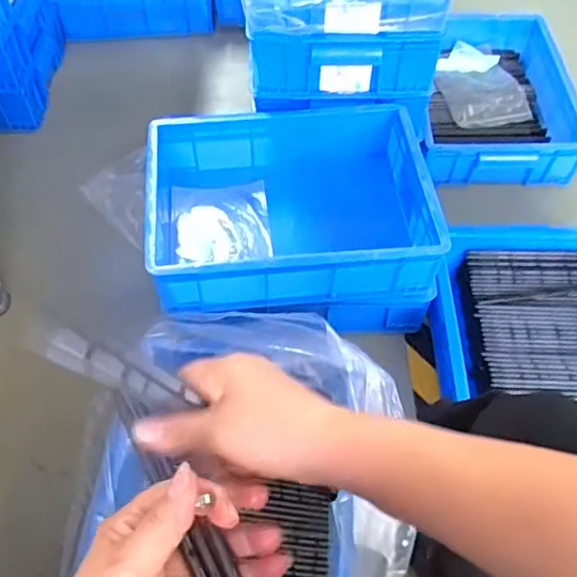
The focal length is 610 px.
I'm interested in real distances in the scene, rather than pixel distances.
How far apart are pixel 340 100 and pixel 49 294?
26.72 inches

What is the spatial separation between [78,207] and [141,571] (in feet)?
3.42

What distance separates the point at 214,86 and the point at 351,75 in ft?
1.52

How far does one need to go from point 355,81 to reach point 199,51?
58.0 centimetres

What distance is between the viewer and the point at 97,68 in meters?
1.39

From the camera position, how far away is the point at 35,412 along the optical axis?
3.101ft

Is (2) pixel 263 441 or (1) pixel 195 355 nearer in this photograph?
(2) pixel 263 441

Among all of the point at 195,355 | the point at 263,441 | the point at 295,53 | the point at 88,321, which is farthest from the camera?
the point at 88,321

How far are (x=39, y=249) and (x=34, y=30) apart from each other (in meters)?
0.45

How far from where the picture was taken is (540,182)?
4.106ft

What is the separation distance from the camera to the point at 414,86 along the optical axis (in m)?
1.03

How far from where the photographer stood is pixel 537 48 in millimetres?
1390

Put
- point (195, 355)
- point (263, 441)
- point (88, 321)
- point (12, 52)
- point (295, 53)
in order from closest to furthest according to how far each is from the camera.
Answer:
point (263, 441) < point (195, 355) < point (295, 53) < point (12, 52) < point (88, 321)

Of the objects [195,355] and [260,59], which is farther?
[260,59]

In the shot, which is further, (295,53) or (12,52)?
(12,52)

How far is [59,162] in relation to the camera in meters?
1.22

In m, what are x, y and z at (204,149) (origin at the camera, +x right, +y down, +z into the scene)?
(-0.138, -0.230, 1.008)

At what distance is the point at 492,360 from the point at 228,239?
43.9 cm

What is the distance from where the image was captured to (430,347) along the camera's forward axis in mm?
979

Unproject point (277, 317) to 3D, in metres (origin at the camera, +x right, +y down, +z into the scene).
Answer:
(-0.015, 0.040, 0.826)

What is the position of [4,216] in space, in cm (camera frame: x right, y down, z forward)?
(-55.2, -14.0, 119.1)

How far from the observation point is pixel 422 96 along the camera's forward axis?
105.0 centimetres

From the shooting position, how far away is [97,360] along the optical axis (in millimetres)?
367
